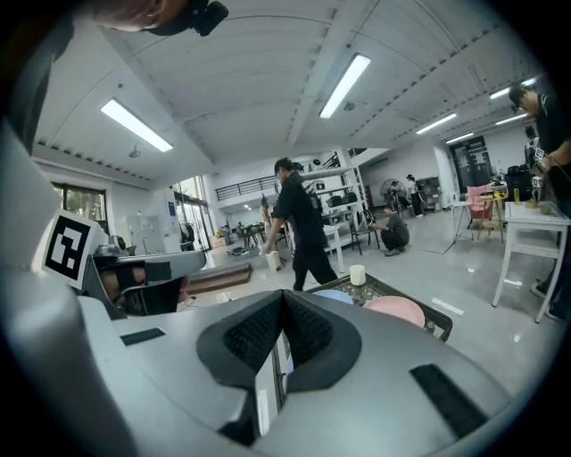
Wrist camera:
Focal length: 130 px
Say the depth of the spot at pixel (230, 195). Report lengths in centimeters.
Approximately 493.1 cm.
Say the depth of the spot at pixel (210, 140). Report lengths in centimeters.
Approximately 211.8 cm.
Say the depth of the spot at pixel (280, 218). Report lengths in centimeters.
Approximately 110.6 cm.
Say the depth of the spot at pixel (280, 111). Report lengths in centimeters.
Approximately 187.7 cm.
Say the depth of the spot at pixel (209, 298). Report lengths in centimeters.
Approximately 201.7 cm.
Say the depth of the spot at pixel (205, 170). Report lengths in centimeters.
Approximately 277.3 cm.
